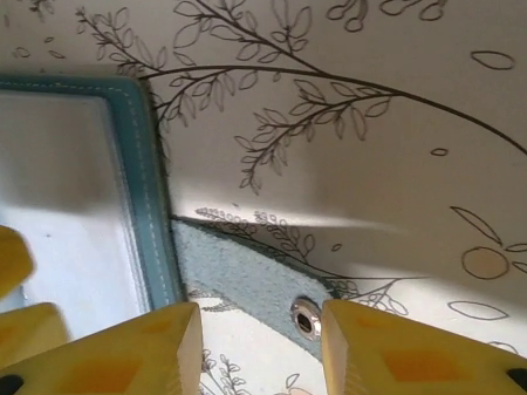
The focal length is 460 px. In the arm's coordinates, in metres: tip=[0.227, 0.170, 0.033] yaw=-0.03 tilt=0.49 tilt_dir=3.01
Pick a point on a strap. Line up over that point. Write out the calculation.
Strap: at (302, 314)
Where the gripper would land: (307, 257)
Error right in the picture ≈ 0.000 m
Error up in the picture ≈ -0.019 m
Picture right, in the arm's axes = (cos(yaw), sin(yaw)) = (cos(-0.03), sin(-0.03)) = (1.000, -0.030)
Picture up, in the arm's axes = (-sin(yaw), cos(yaw)) = (0.030, 1.000)
Move = error right · picture right + error up · picture up = 0.000 · (1.000, -0.030) + (-0.019) · (0.030, 1.000) = (-0.001, -0.019) m
Goal = tip + move = (0.227, 0.170) + (-0.001, -0.019) = (0.226, 0.151) m
Distance to move = √((-0.001)² + (-0.019)²) = 0.019 m
Lined up before the move (within 0.02 m)? 0.019 < 0.02, so yes
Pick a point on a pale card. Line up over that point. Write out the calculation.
Pale card: at (43, 183)
Where the gripper would land: (307, 257)
Error right in the picture ≈ -0.081 m
Error up in the picture ≈ 0.007 m
Picture right, in the arm's axes = (cos(yaw), sin(yaw)) = (cos(-0.03), sin(-0.03)) = (1.000, -0.030)
Picture up, in the arm's axes = (-sin(yaw), cos(yaw)) = (0.030, 1.000)
Move = error right · picture right + error up · picture up = -0.081 · (1.000, -0.030) + 0.007 · (0.030, 1.000) = (-0.081, 0.009) m
Goal = tip + move = (0.227, 0.170) + (-0.081, 0.009) = (0.146, 0.179) m
Distance to move = √((-0.081)² + 0.009²) = 0.081 m
Lined up before the move (within 0.02 m)? 0.081 ≥ 0.02, so no
